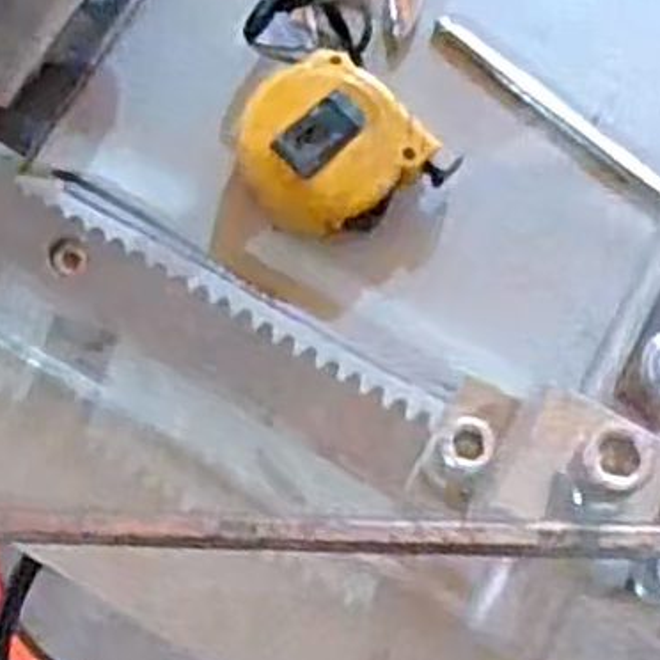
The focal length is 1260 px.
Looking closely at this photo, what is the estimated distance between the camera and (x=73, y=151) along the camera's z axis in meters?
0.470

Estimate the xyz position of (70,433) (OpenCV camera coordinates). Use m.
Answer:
(-0.091, 0.036, 0.437)

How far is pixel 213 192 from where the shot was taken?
472 millimetres

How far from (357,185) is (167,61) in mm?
101

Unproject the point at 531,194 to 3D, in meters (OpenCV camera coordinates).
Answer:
(0.075, -0.051, 0.476)

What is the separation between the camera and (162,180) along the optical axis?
0.471 metres

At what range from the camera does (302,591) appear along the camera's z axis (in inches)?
16.73

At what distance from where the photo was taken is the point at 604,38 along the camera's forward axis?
1.627ft

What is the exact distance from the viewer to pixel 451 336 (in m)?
0.453

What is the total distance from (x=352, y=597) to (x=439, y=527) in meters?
0.133

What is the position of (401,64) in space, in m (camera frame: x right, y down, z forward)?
(0.027, -0.102, 0.483)

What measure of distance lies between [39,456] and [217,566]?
0.074m

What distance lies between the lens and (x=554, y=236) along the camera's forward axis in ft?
1.548

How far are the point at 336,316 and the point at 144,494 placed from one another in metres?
0.091

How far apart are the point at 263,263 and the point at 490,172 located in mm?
96

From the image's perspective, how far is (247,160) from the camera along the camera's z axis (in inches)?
17.62

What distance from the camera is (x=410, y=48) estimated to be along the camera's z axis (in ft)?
1.592
